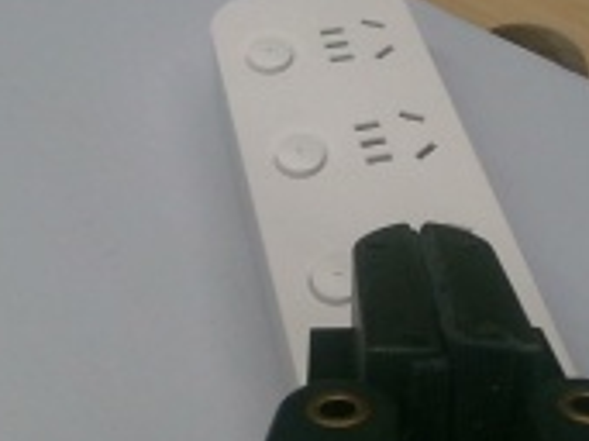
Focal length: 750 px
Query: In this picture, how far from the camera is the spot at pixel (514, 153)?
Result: The camera is 25.7 cm from the spot at pixel (514, 153).
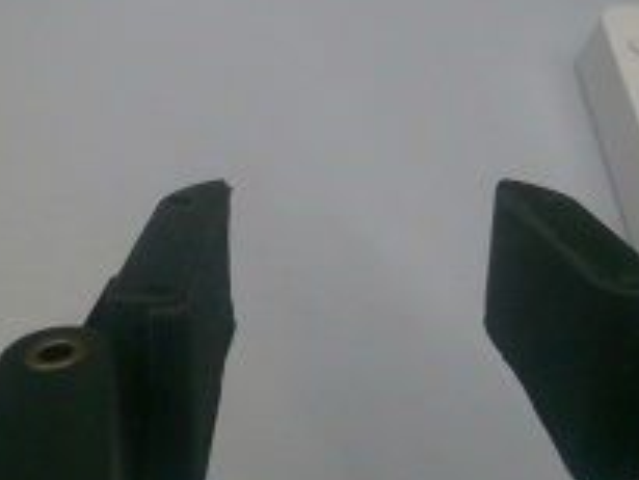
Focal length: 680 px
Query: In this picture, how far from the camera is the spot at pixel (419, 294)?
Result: The camera is 26.7 cm from the spot at pixel (419, 294).
